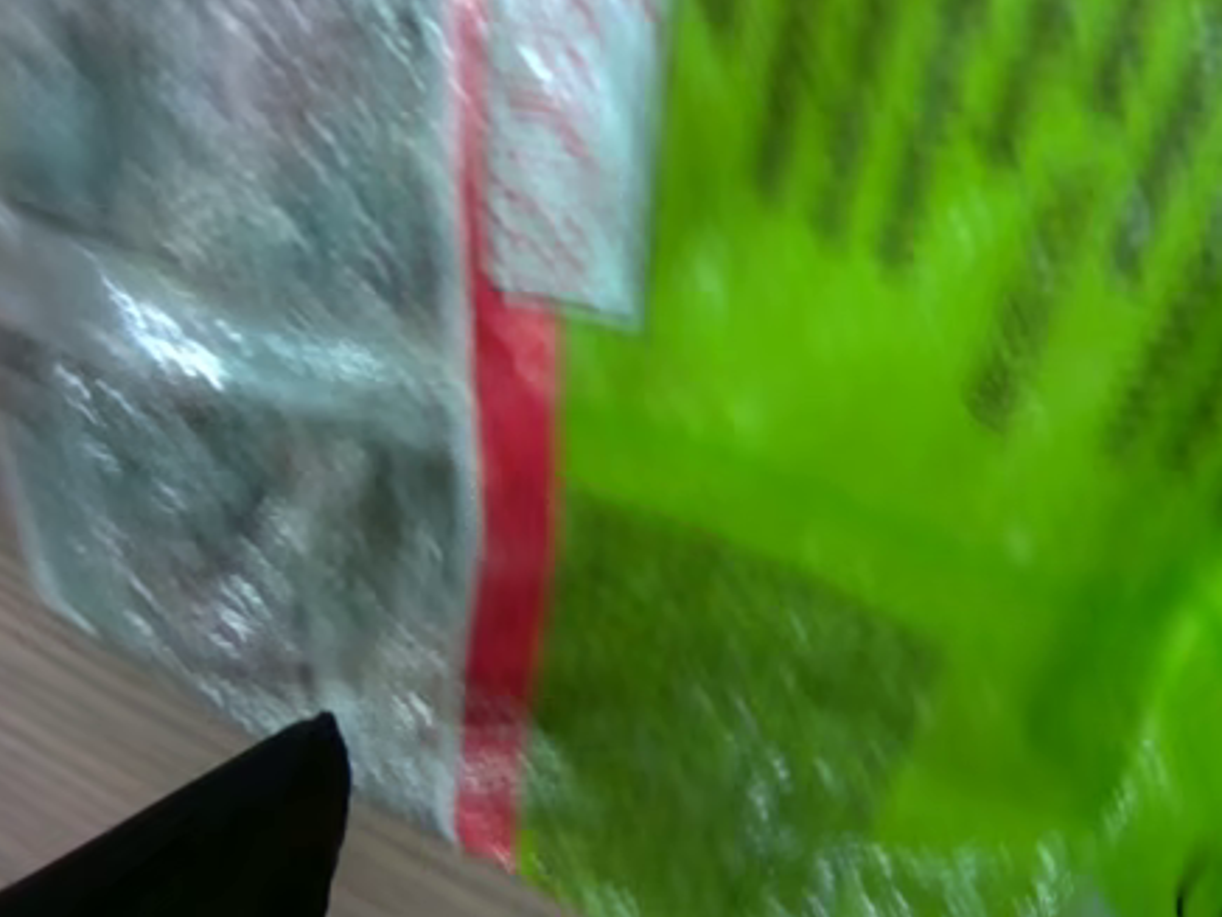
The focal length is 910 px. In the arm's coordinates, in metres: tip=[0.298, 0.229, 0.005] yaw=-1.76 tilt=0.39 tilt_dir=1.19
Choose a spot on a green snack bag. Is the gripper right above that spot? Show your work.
Green snack bag: pixel (1142, 284)
Going straight down, the gripper lands at: (774, 685)
Error right in the image: about 0.032 m
Error up in the image: about 0.051 m
Image right, in the arm's axes = (cos(yaw), sin(yaw)) = (cos(-1.76), sin(-1.76)) = (-0.188, -0.982)
Image up, in the arm's axes = (-sin(yaw), cos(yaw)) = (0.982, -0.188)
Move = error right * image right + error up * image up = 0.032 * (-0.188, -0.982) + 0.051 * (0.982, -0.188) = (0.044, -0.041) m
Target = tip + move = (0.298, 0.229) + (0.044, -0.041) = (0.342, 0.188) m
Length of the move = sqrt(0.044^2 + (-0.041)^2) = 0.060 m
Lined up (within 0.02 m)? 0.060 >= 0.02, so no
